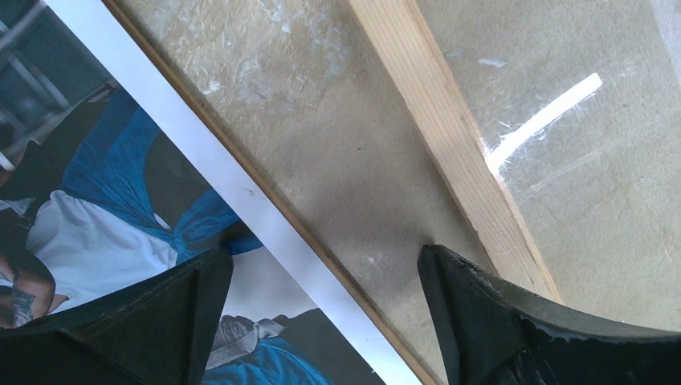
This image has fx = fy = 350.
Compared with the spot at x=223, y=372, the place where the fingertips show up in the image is higher.
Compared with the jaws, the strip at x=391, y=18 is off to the right.
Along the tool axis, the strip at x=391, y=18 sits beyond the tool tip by 4 cm.
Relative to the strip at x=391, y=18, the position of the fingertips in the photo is lower.
